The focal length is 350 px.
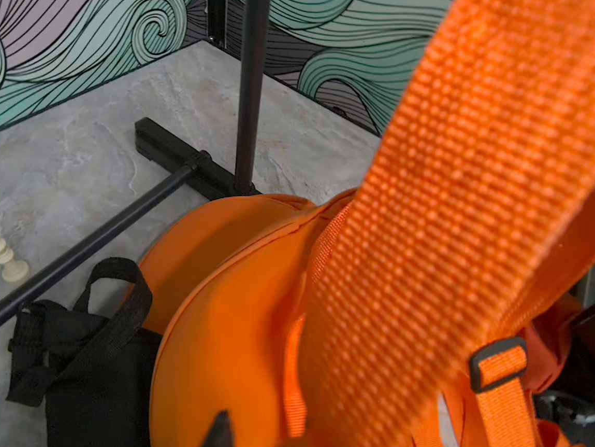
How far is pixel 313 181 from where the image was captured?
0.540 m

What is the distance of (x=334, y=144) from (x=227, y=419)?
0.551 meters

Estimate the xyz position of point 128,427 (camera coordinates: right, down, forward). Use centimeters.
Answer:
(-12.7, 14.2, 25.0)

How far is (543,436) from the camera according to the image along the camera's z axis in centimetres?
32.1

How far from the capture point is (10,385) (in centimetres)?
29.3

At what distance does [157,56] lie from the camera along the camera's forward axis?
0.706 meters

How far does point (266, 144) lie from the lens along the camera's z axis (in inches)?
22.56

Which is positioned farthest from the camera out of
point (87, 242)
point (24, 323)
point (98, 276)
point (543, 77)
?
point (87, 242)

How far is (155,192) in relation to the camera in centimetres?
44.8

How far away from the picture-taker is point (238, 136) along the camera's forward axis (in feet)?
1.283

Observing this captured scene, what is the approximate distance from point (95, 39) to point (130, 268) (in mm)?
456

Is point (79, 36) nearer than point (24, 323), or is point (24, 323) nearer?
point (24, 323)

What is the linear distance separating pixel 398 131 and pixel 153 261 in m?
0.357

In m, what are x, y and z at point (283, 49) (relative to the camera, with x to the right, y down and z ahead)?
(-0.033, -0.345, 0.737)

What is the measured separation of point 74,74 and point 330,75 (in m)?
0.475

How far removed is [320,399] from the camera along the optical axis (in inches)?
3.08

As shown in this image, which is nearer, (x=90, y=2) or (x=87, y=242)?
(x=87, y=242)

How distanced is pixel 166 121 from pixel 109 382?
1.365 feet

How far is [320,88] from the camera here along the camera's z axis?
744 mm

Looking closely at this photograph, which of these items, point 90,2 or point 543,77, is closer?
point 543,77

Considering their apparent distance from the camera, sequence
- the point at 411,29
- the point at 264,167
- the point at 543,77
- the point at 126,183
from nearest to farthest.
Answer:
1. the point at 543,77
2. the point at 126,183
3. the point at 264,167
4. the point at 411,29

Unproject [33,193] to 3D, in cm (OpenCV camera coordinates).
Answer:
(-34.9, -3.7, 43.0)

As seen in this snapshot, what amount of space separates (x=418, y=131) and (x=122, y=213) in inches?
17.33
